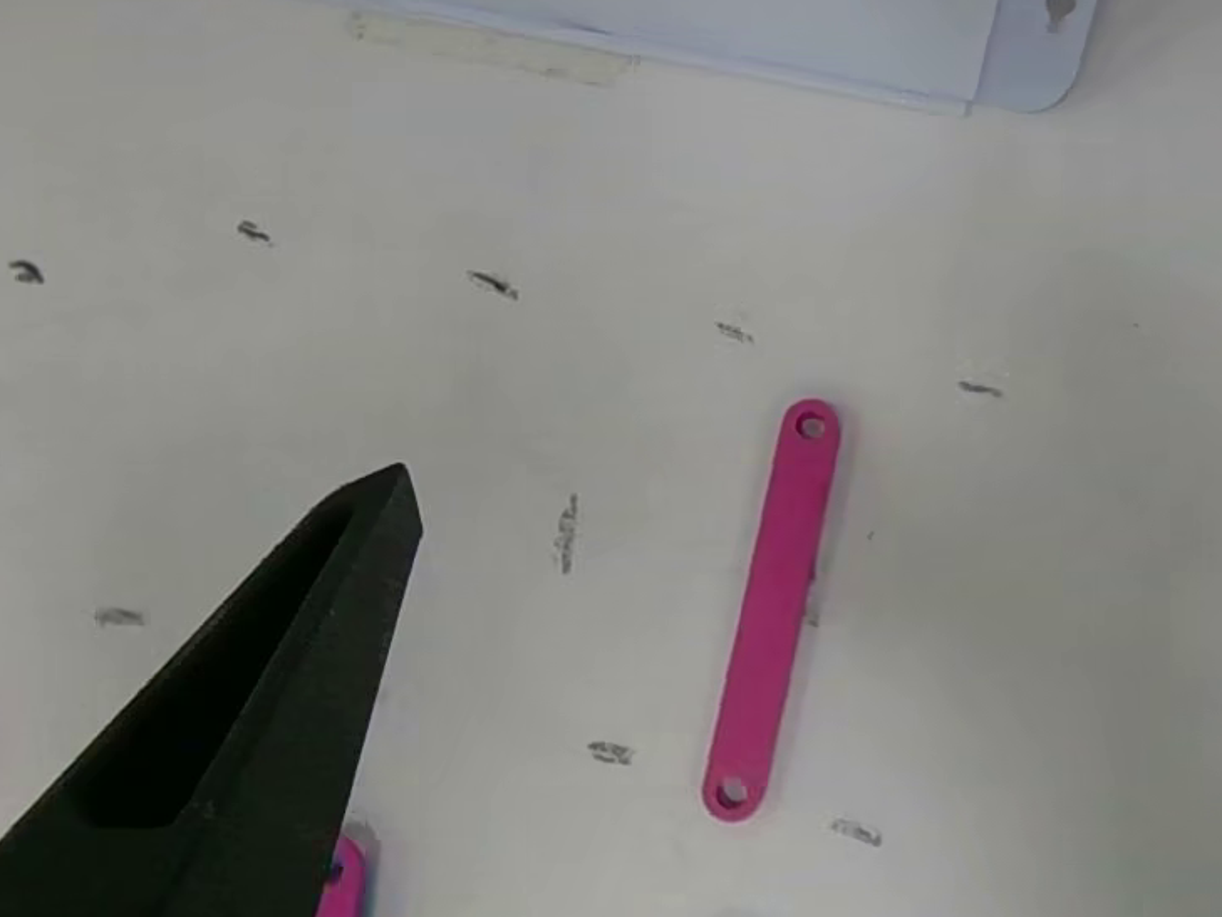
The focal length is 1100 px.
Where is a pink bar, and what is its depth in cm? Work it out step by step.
Position in the image: (803, 461)
Endpoints: (727, 821), (818, 399)
Size in pixels = √((818 − 727)² + (821 − 399)²) = 432 px
True size ≈ 12.9 cm
Distance = focal length × true size ÷ size in pixels = 1100 × 12.9 ÷ 432 = 32.8 cm
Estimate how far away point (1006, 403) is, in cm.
33.4
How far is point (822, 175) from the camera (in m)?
0.352
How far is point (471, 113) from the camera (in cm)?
37.0
